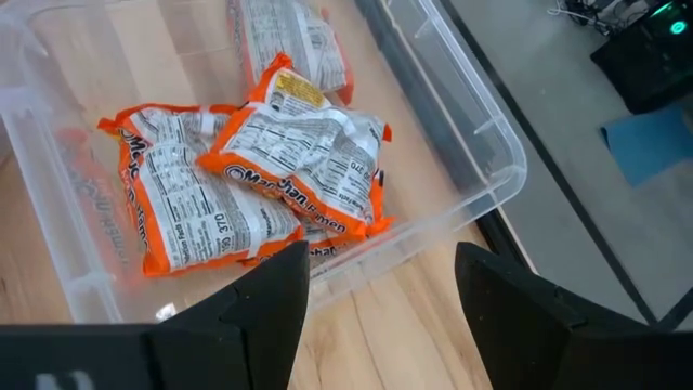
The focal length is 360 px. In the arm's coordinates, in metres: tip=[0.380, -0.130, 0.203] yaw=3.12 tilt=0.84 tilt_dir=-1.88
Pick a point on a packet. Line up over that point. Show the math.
Packet: at (210, 225)
Going straight down, the gripper lands at: (283, 322)
Gap right in the image ≈ -0.061 m
Gap up in the image ≈ 0.046 m
Image right, in the arm's axes = (cos(yaw), sin(yaw)) = (cos(3.12), sin(3.12)) = (-1.000, 0.022)
Image up, in the arm's axes = (-sin(yaw), cos(yaw)) = (-0.022, -1.000)
Move = gap right · image right + gap up · image up = -0.061 · (-1.000, 0.022) + 0.046 · (-0.022, -1.000) = (0.060, -0.047) m
Target = tip + move = (0.380, -0.130) + (0.060, -0.047) = (0.440, -0.177) m
Length of the move = √(0.060² + (-0.047)²) = 0.076 m
Already lined up (within 0.02 m)? 0.076 ≥ 0.02, so no
